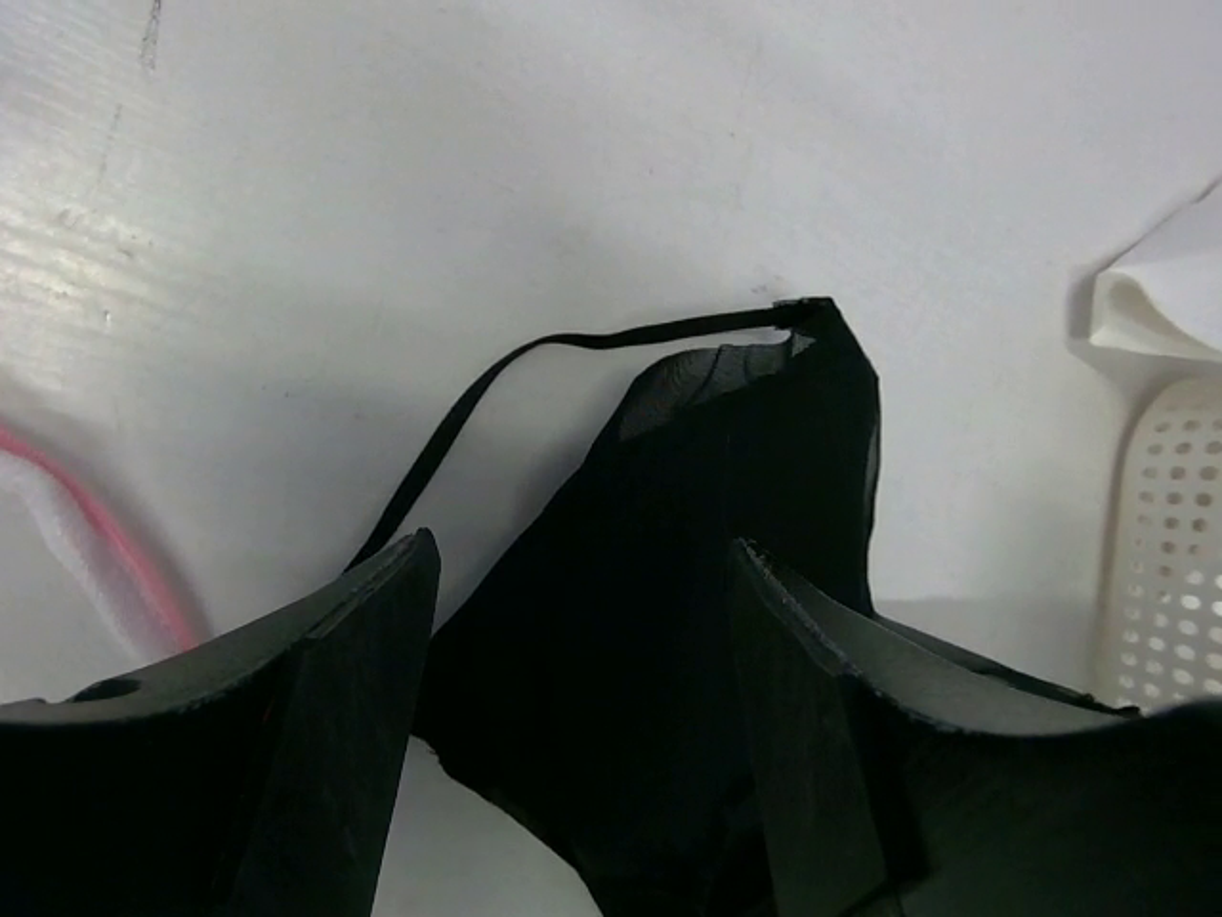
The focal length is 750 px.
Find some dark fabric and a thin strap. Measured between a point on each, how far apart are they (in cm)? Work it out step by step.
Dark fabric: pixel (579, 698), depth ≈ 19.9 cm
Thin strap: pixel (791, 314), depth ≈ 23.4 cm
Gap in the image plane ≈ 12.7 cm
Depth gap = 23.4 - 19.9 = 3.5 cm
Straight-line distance = sqrt(gap in the image plane^2 + depth gap^2) = sqrt(12.7^2 + 3.5^2) = 13.2 cm
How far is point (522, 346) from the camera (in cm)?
19.1
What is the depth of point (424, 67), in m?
0.17
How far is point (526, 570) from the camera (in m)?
0.20
